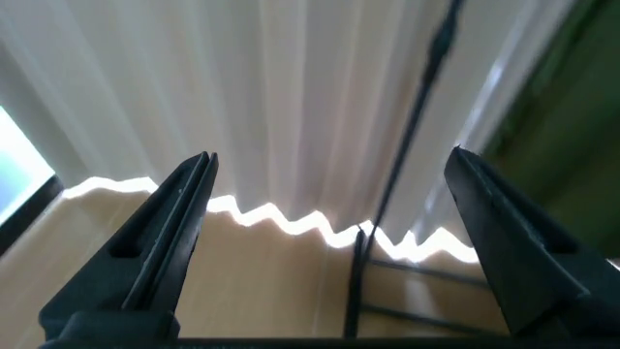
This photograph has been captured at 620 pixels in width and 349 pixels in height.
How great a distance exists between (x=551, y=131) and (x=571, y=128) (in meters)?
0.04

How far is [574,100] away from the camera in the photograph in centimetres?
55.9

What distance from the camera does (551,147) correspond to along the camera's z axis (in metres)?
0.61

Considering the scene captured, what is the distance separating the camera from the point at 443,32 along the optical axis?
1.468ft

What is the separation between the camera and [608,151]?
50.5 cm

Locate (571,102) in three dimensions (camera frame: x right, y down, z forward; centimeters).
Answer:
(48.2, -13.4, 56.5)

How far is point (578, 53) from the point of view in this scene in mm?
549

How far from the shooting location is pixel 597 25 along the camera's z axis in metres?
0.52

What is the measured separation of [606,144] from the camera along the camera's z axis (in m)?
0.51

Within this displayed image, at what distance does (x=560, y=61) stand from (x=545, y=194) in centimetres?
26.4

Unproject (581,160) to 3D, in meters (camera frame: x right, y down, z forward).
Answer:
(0.499, -0.028, 0.562)

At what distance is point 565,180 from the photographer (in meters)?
0.60

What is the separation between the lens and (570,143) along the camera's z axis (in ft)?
1.90

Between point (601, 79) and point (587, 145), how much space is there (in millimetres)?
113

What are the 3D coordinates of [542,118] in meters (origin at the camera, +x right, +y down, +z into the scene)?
(0.478, -0.116, 0.627)
